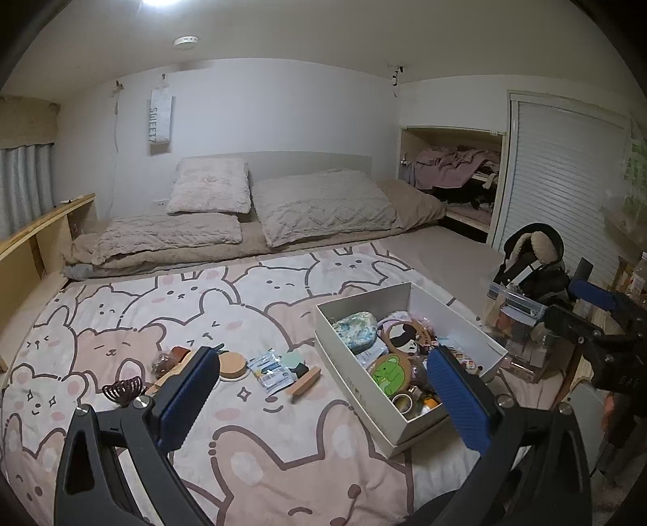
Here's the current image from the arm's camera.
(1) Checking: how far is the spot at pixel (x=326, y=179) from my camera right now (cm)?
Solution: The camera is 122.3 cm from the spot at pixel (x=326, y=179).
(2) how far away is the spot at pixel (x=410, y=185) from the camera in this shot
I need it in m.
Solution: Maybe 1.426 m.
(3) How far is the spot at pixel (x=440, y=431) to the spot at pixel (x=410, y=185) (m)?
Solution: ~1.426 m
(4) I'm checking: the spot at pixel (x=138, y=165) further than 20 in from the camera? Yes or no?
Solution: yes
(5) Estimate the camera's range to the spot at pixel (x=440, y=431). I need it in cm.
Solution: Close to 33.6 cm.
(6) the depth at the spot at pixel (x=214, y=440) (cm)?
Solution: About 32.1 cm.
